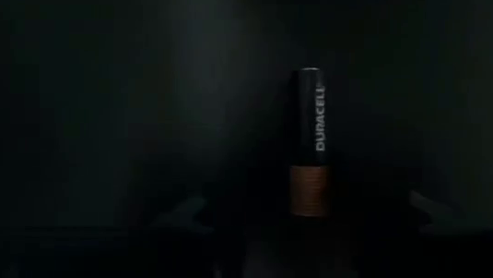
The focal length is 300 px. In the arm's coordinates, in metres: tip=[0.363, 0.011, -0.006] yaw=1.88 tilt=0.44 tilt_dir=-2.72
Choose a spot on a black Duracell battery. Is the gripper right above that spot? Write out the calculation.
Black Duracell battery: pixel (309, 170)
Going straight down, the gripper lands at: (292, 164)
Error right in the image ≈ 0.004 m
Error up in the image ≈ 0.000 m
Image right, in the arm's axes = (cos(yaw), sin(yaw)) = (cos(1.88), sin(1.88)) = (-0.304, 0.953)
Image up, in the arm's axes = (-sin(yaw), cos(yaw)) = (-0.953, -0.304)
Move = error right · image right + error up · image up = 0.004 · (-0.304, 0.953) + 0.000 · (-0.953, -0.304) = (-0.001, 0.004) m
New position = tip + move = (0.363, 0.011) + (-0.001, 0.004) = (0.362, 0.015) m
Length of the move = √((-0.001)² + 0.004²) = 0.004 m
Lined up (within 0.02 m)? 0.004 < 0.02, so yes
